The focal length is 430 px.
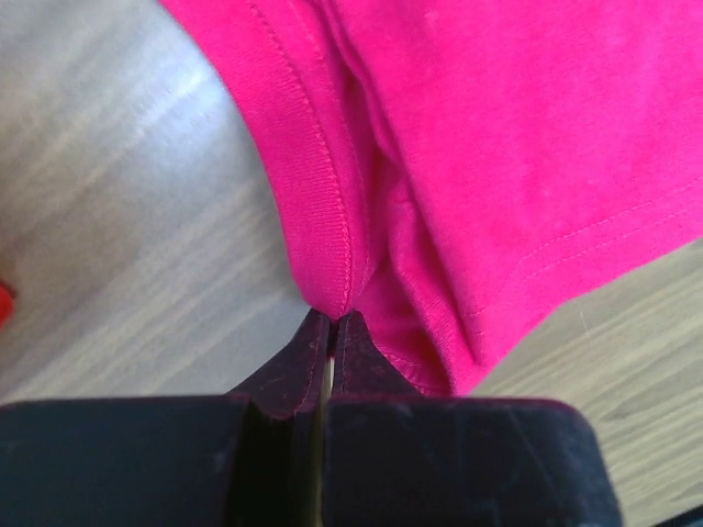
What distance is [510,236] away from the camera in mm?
137

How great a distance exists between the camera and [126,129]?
12.3 cm

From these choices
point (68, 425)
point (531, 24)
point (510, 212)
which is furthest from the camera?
point (510, 212)

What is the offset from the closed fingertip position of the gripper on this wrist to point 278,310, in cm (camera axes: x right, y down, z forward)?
(-2.2, -0.1, 0.8)

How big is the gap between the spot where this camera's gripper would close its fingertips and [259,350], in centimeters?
3.7

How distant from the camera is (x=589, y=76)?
122 millimetres

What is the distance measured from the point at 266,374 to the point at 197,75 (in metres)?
0.085

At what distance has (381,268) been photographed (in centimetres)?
14.1

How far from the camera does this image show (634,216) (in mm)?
145

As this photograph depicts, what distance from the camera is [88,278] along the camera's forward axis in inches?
5.66

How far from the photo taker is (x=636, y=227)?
14.7cm

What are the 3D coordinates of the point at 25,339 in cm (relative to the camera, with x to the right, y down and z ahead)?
(-11.8, 2.5, 15.3)

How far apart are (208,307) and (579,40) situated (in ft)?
0.468

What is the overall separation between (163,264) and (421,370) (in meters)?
0.096

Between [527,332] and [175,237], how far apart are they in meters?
0.128

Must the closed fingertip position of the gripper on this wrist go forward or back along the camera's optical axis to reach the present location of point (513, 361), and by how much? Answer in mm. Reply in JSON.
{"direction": "forward", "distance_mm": 30}

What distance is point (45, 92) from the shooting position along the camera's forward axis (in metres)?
0.117

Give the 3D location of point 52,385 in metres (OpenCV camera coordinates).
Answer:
(-0.116, 0.045, 0.163)

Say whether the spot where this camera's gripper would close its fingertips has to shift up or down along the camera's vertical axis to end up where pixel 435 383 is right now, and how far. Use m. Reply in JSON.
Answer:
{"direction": "down", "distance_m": 0.024}

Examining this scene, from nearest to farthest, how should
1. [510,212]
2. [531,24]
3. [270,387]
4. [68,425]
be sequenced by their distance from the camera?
[68,425] < [270,387] < [531,24] < [510,212]

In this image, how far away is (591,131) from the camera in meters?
0.129

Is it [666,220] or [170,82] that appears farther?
[666,220]

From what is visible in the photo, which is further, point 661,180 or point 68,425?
point 661,180

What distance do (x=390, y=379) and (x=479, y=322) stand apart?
0.066 metres

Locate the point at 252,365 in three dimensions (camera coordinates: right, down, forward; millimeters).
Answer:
(-40, 37, 168)

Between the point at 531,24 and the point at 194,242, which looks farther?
the point at 194,242
